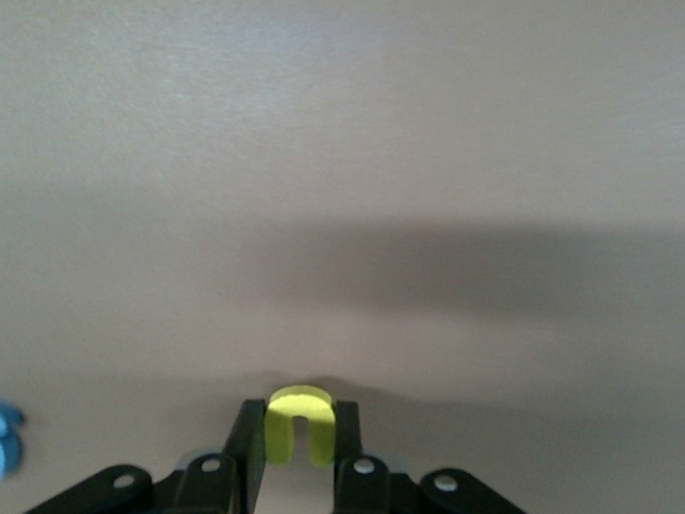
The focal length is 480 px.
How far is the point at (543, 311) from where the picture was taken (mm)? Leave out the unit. 167
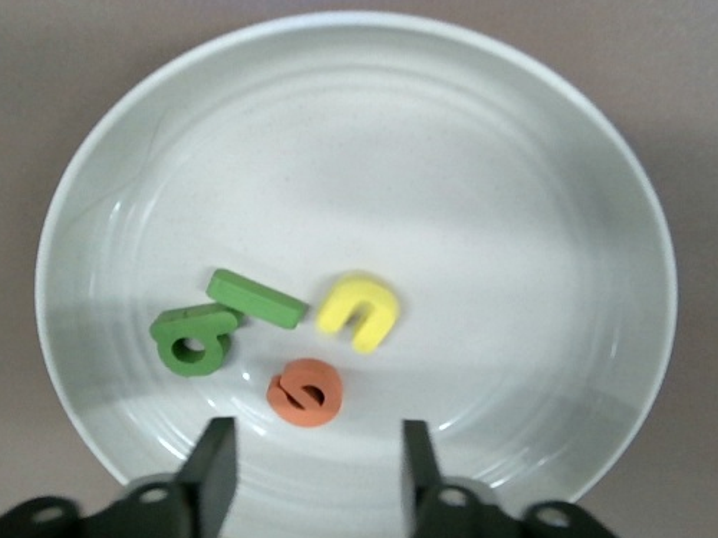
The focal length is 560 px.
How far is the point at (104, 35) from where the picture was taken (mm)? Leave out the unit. 161
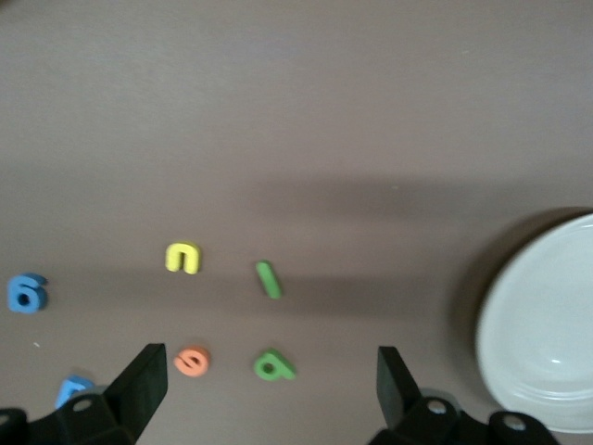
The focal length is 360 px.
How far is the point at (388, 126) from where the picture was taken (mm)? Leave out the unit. 263
